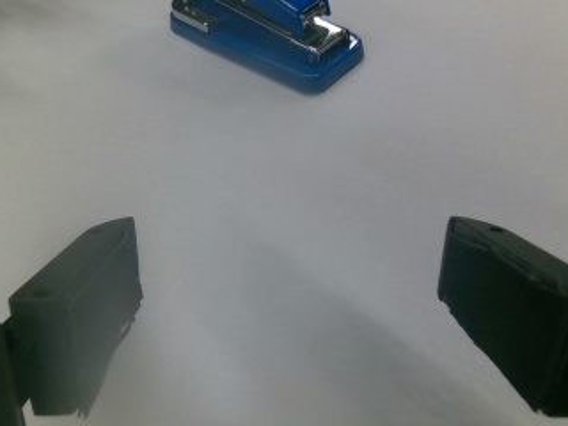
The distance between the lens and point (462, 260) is 9.1 cm.
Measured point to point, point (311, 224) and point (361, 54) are 11.5 cm apart.
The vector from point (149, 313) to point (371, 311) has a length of 8.6 cm.
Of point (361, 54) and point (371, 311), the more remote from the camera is point (361, 54).
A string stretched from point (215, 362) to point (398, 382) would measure 6.3 cm.
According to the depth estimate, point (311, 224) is 16.8 cm from the camera.
